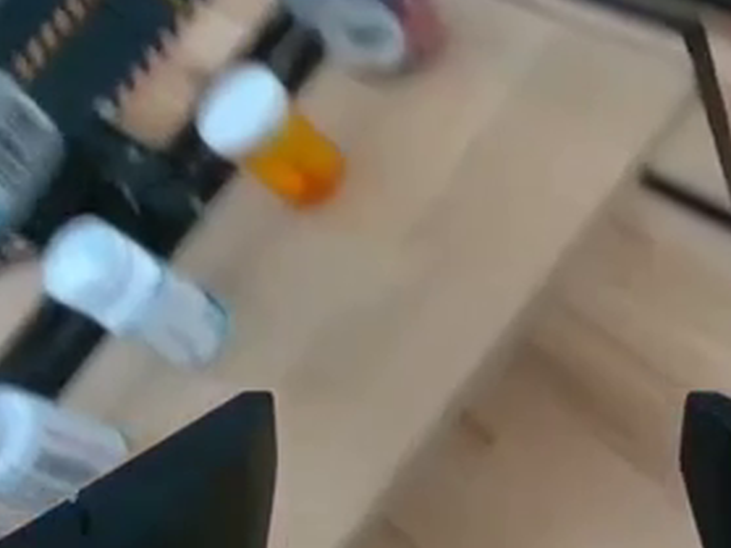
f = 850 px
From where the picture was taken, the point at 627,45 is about 39.6 centimeters away.
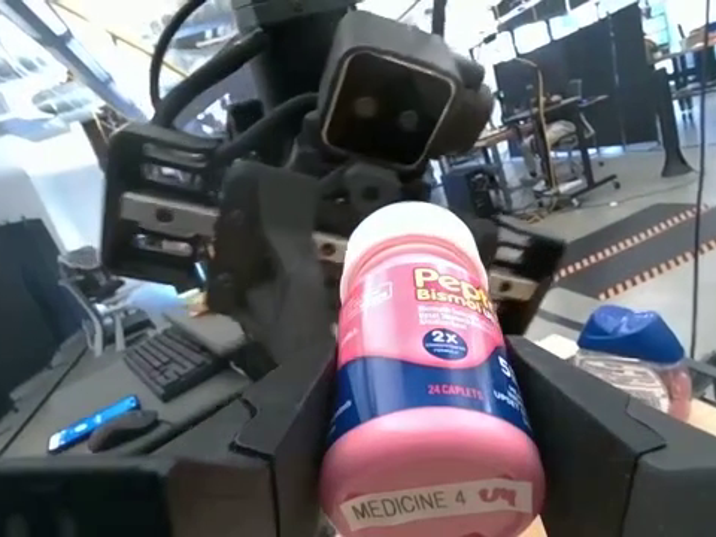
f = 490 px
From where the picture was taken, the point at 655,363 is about 31.5 centimeters away.
